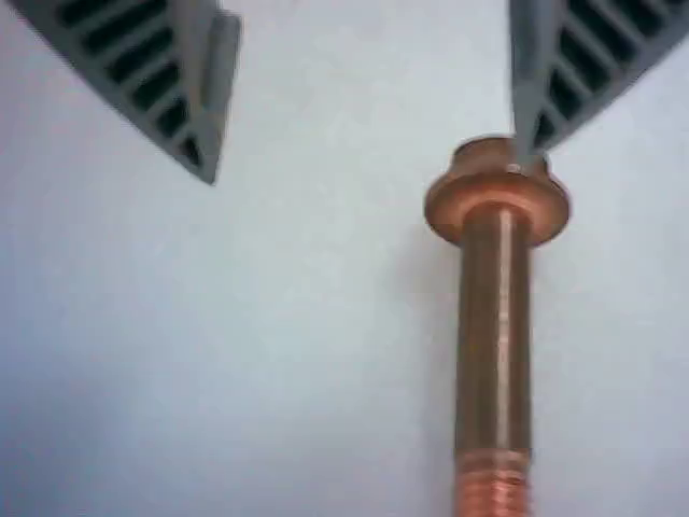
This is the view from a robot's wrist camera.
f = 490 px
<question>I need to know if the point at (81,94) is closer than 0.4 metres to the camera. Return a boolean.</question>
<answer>true</answer>
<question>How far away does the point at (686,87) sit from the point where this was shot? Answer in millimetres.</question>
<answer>About 130 millimetres from the camera.</answer>
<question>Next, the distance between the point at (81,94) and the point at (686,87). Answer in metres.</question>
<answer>Estimated: 0.181 metres.</answer>
